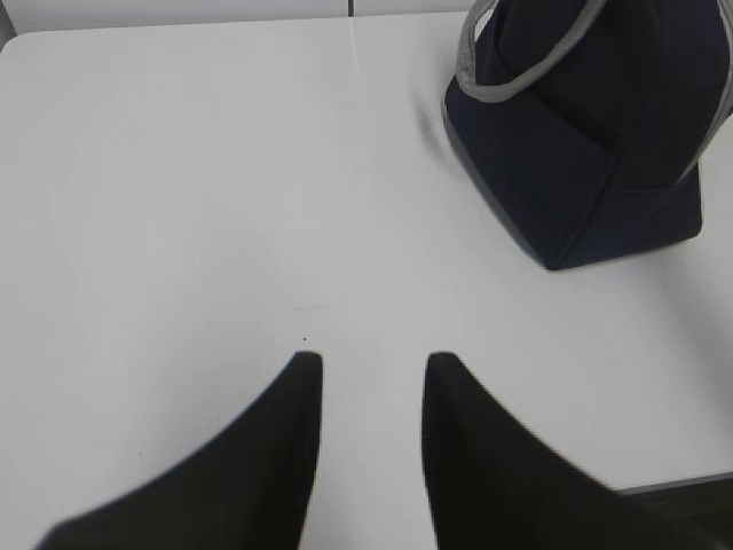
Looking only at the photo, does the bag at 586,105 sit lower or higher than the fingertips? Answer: Higher
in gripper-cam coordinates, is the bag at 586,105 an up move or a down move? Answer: up
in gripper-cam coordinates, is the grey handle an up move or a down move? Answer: up
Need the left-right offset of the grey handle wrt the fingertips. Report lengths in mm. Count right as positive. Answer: 88
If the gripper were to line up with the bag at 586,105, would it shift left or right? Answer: right
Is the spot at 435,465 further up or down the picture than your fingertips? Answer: Down
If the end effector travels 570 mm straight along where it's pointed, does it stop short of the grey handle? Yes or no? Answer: No
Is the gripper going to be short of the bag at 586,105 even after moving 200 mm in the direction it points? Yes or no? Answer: Yes
